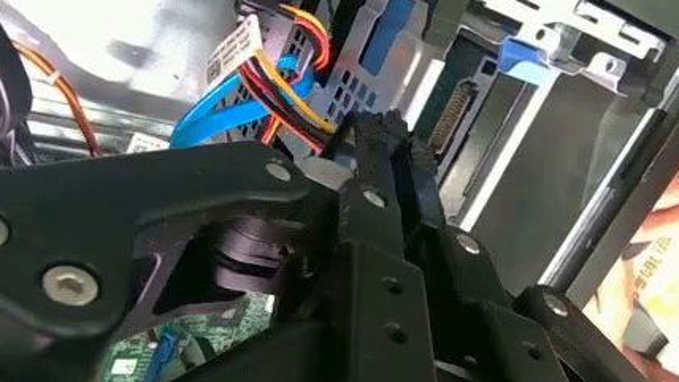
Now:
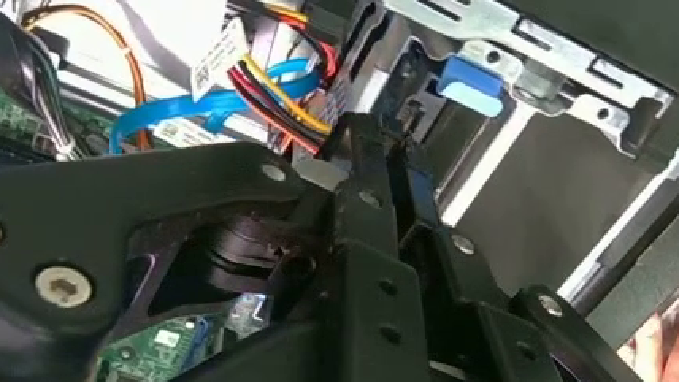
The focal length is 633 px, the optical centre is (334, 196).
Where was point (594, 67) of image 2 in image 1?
[622, 30]
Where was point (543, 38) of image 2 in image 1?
[594, 14]
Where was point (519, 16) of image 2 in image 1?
out of view
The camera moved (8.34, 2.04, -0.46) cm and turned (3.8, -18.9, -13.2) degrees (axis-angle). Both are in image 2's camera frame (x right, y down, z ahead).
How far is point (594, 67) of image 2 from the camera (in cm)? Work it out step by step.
In image 1: (622, 30)
Lens distortion: small
Without the rotation = (622, 30) rotated by (-3.8, 18.9, 13.2) degrees = (960, 152)
Shift in x = 960 - 594 = 366 px
Pixels from centre = 960 - 334 = 626 px
Depth = (focal length * move right - pixels from centre * move ahead) / shift = (633 * 8.34 - 626 * (-0.46)) / 366 = (5279.22 - (-287.96)) / 366 = 5567.18 / 366 = 15.2 cm
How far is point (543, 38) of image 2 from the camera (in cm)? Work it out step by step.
In image 1: (594, 14)
Lens distortion: small
Without the rotation = (594, 14) rotated by (-3.8, 18.9, 13.2) degrees = (922, 126)
Shift in x = 922 - 543 = 379 px
Pixels from centre = 922 - 334 = 588 px
Depth = (focal length * move right - pixels from centre * move ahead) / shift = (633 * 8.34 - 588 * (-0.46)) / 379 = (5279.22 - (-270.48)) / 379 = 5549.7 / 379 = 14.6 cm
